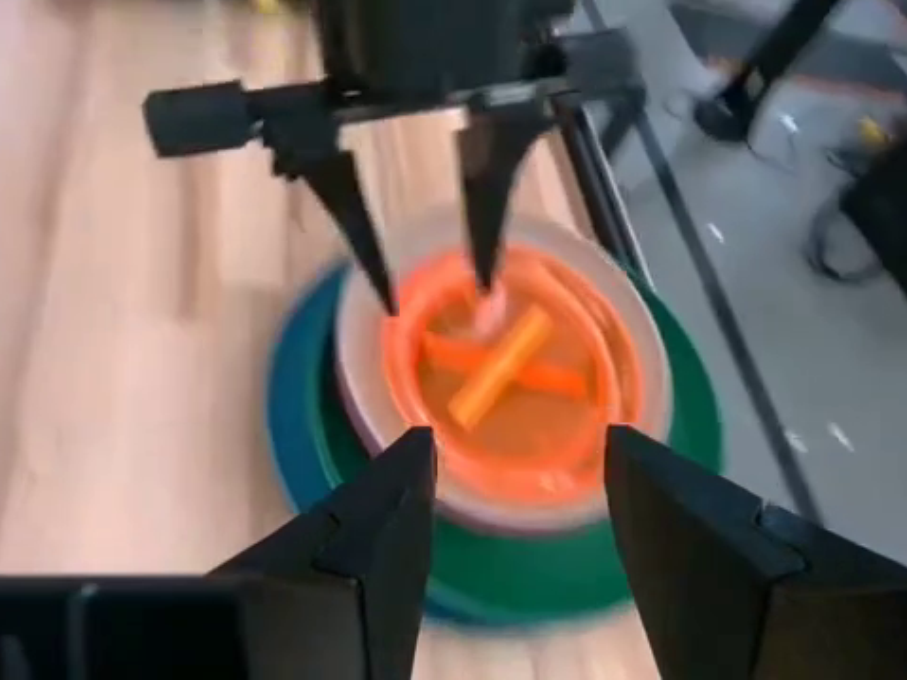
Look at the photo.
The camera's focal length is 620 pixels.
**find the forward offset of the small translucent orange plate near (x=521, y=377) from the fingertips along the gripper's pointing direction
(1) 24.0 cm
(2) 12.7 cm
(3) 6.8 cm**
(1)

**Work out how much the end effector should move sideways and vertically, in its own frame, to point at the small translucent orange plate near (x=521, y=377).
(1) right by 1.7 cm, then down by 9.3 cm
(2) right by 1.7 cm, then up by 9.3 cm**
(1)

